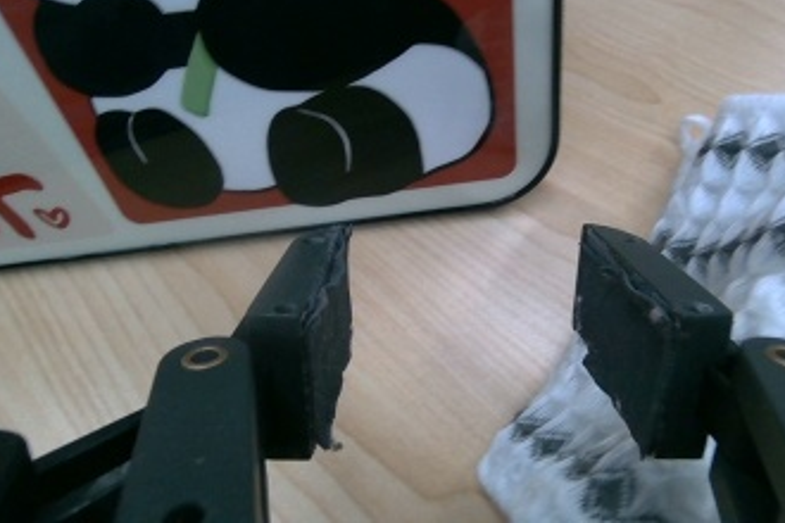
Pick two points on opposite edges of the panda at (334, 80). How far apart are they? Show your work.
Physical span ≈ 12.7 cm
Edge pixels: (63, 80), (488, 80)
Span in pixels = 488 - 63 = 425 px
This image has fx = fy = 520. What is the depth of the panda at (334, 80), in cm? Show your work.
Depth = focal length × physical span / span in pixels = 520 × 12.7 / 425 = 15.5 cm
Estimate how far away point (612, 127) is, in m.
0.198
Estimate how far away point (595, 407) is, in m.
0.135
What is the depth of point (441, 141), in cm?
16.7
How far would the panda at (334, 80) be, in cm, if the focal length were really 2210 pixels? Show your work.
Depth = focal length × physical span / span in pixels = 2210 × 12.7 / 425 = 66.0 cm
